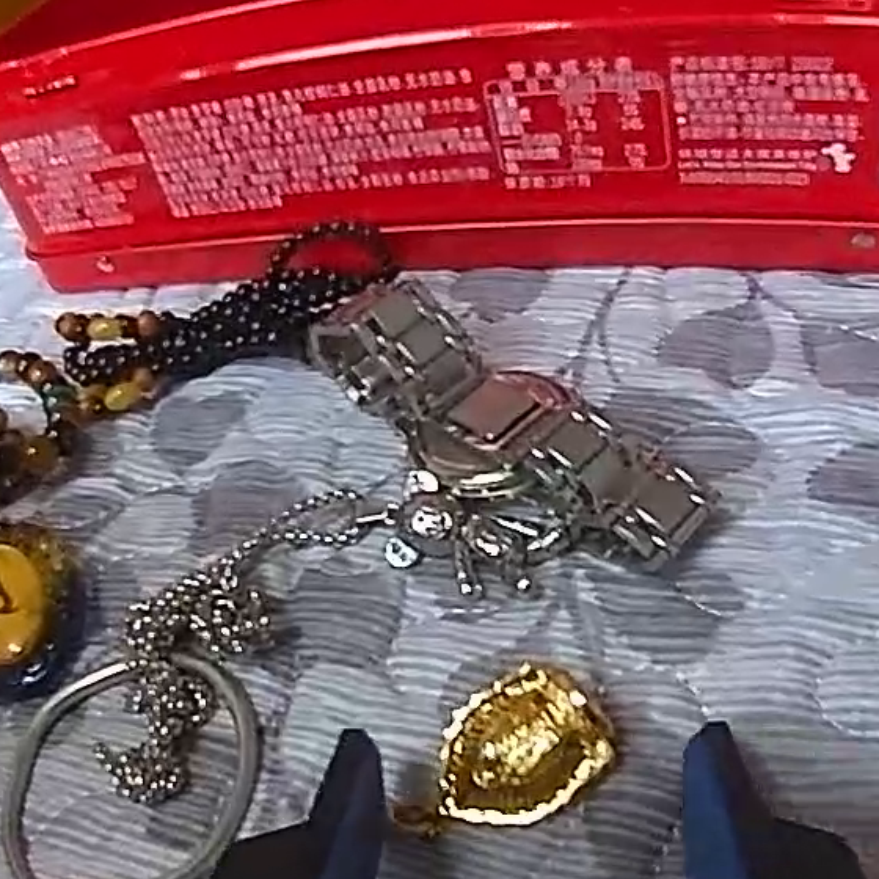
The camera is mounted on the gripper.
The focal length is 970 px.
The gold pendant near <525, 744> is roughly 1.9 cm across.
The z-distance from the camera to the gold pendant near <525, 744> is 12.7 cm.
